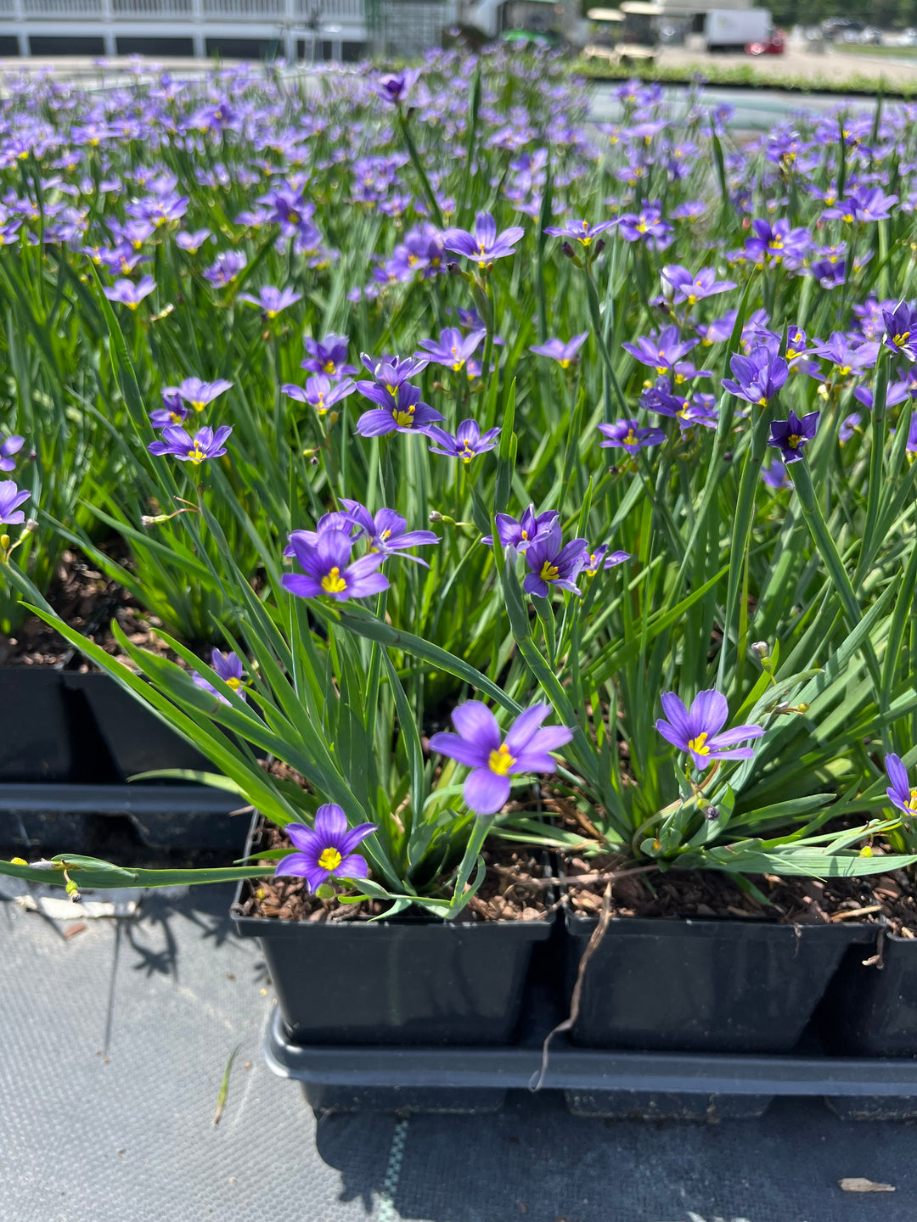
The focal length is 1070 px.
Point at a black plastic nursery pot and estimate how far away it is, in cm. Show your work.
Location: (396, 978)
Edges: (269, 971), (524, 983)
Apparent span = sqrt((524 - 269)^2 + (983 - 971)^2) = 255 px
True span: about 8.1 cm
Depth = focal length * true span / apparent span = 1070 * 8.1 / 255 = 34.0 cm
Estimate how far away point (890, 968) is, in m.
0.33
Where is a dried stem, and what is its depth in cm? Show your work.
Location: (577, 983)
Edges: (536, 1089), (611, 879)
Apparent span = sqrt((611 - 536)^2 + (1089 - 879)^2) = 223 px
True span: about 6.7 cm
Depth = focal length * true span / apparent span = 1070 * 6.7 / 223 = 32.1 cm
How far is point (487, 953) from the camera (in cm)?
33.3
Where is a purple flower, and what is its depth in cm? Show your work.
Location: (497, 750)
Edges: (430, 749), (571, 731)
Apparent span = sqrt((571 - 430)^2 + (749 - 731)^2) = 142 px
True span: about 2.9 cm
Depth = focal length * true span / apparent span = 1070 * 2.9 / 142 = 21.9 cm
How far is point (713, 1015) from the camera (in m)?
0.35
